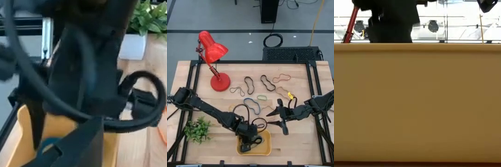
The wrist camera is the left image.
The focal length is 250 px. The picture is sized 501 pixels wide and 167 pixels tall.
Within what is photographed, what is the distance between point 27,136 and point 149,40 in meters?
0.36

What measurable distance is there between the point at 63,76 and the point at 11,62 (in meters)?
0.07

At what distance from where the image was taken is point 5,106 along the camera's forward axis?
1.69 metres

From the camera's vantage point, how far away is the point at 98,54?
0.21 meters

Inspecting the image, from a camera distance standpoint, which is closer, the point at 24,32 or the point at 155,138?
the point at 155,138

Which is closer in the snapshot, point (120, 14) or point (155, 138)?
point (120, 14)

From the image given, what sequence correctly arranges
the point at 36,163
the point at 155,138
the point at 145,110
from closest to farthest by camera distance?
the point at 36,163, the point at 145,110, the point at 155,138

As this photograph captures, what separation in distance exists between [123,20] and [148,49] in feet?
1.19

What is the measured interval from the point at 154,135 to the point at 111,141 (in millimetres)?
74

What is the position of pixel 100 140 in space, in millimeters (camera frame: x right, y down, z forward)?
(7, 21, 93)

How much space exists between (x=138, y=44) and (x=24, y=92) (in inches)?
12.21

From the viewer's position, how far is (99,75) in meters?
0.19

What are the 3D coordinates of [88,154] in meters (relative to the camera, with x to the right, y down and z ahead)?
(0.002, 0.021, 0.076)

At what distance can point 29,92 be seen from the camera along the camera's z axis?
9.50 inches

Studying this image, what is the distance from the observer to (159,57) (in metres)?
0.52

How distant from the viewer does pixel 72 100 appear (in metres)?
0.18

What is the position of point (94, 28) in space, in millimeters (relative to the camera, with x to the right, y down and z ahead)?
(10, -46, 204)

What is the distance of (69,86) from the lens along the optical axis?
0.617 feet

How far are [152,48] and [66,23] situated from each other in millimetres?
396

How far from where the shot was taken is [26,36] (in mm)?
697

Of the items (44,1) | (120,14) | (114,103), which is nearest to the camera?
(44,1)

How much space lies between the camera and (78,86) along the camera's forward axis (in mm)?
187
